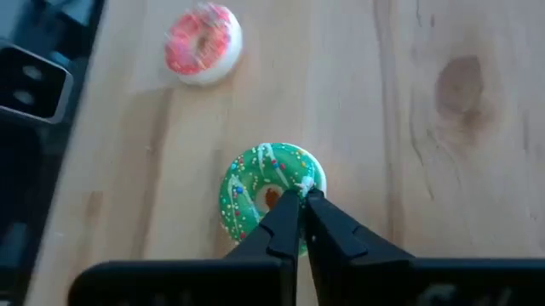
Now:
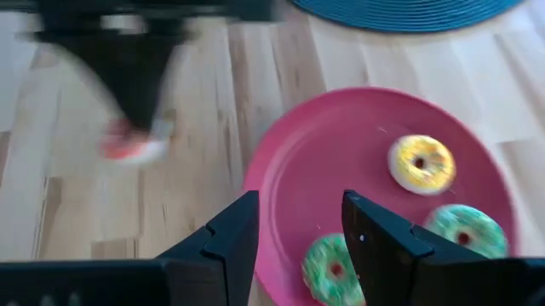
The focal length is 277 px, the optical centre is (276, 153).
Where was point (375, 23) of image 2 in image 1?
out of view
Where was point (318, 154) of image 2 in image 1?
out of view
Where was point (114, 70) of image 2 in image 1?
moved
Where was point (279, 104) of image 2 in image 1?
out of view
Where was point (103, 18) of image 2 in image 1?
out of view
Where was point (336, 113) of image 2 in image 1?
out of view
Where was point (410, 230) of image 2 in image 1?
on the gripper
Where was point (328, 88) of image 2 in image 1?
out of view
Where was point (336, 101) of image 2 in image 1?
out of view
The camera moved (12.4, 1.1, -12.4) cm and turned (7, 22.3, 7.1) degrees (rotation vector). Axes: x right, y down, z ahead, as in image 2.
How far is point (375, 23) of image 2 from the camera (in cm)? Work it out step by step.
Same point in image 1: out of view, so can't triangulate
Estimated depth ≈ 27.7 cm
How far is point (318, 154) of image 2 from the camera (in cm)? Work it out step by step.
Same point in image 1: out of view, so can't triangulate
Estimated depth ≈ 22.8 cm
